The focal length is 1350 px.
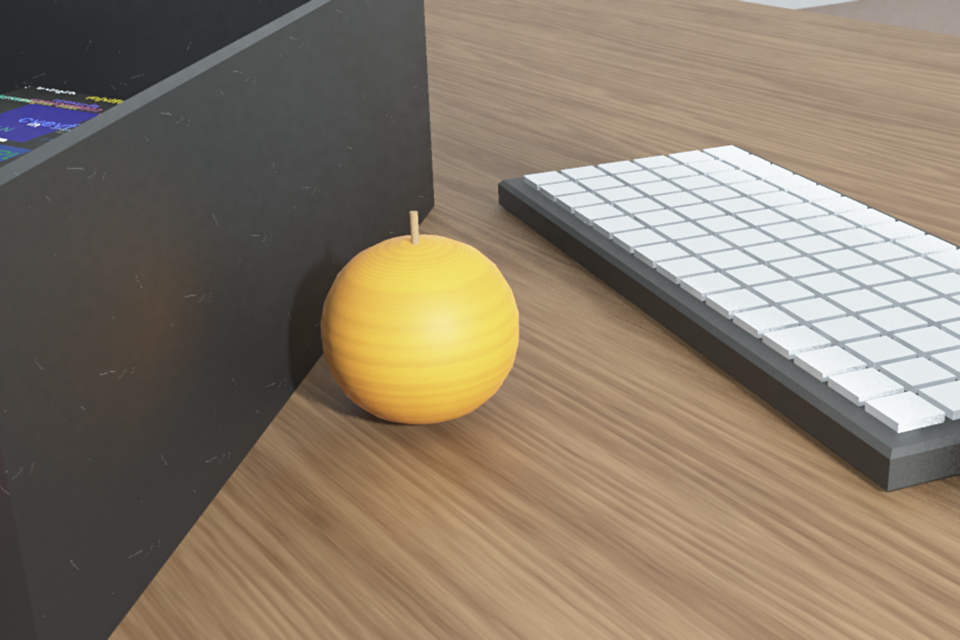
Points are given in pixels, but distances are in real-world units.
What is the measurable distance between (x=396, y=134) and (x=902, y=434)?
271 mm

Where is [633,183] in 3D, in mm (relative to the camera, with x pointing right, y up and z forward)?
(70, 62, 616)

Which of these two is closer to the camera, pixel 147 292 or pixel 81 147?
pixel 81 147

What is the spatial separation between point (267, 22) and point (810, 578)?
391 millimetres

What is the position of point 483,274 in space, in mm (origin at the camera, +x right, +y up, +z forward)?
(1, 14, 418)

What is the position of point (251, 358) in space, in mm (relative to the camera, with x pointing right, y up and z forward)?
(-71, -12, 422)

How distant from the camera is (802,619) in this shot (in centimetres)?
33.1

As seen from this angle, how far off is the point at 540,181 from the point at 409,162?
0.208 feet

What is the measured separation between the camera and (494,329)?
0.414 metres

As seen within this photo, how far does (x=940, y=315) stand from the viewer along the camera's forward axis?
0.461 meters

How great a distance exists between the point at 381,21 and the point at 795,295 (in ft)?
0.658

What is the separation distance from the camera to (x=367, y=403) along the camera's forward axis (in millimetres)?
420

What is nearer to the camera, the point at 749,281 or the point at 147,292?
the point at 147,292

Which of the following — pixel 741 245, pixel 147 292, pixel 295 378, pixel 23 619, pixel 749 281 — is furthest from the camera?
pixel 741 245

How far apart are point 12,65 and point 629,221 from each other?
316 mm

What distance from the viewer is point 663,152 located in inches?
28.51

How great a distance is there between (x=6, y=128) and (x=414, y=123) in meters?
0.173

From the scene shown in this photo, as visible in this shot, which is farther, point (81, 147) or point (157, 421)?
point (157, 421)

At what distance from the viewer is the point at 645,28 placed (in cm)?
105.4

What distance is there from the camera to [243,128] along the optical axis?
40.8 cm

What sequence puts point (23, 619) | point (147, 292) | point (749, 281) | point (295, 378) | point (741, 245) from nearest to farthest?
point (23, 619), point (147, 292), point (295, 378), point (749, 281), point (741, 245)

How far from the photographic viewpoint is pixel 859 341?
44.3 cm

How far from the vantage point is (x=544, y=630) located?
0.331 meters
